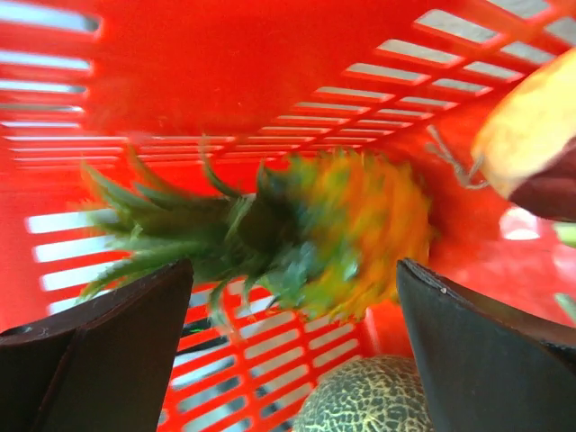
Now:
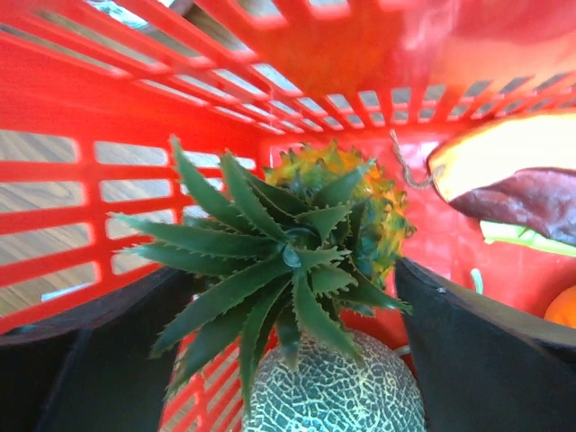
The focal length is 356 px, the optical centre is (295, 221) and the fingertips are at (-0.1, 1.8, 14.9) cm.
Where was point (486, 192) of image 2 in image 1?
[546, 180]
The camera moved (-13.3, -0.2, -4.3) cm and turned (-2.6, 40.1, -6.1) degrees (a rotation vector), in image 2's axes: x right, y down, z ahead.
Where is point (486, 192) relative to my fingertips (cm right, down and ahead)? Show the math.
Match in image 1: (546, 180)
Lens distortion: small
Corrected for the turn = (546, 180) rotated by (2.6, -40.1, 6.1) degrees = (268, 182)
Parallax in x = 268 - 486 = -218 px
Pixels from centre = 268 - 295 = -27 px
Depth = (focal length · move right - pixels from centre · move ahead) / parallax = (356 · (-13.3) - (-27) · (-4.3)) / (-218) = (-4734.8 - 116.1) / (-218) = -4850.9 / (-218) = 22.3 cm
Right of the camera ≈ 12.2 cm
Down from the camera ≈ -1.9 cm
Offset = (right, down, depth) - fingertips = (12.2, -1.9, 22.3) - (-0.1, 1.8, 14.9) = (12.3, -3.7, 7.4) cm
Between the fingers? no
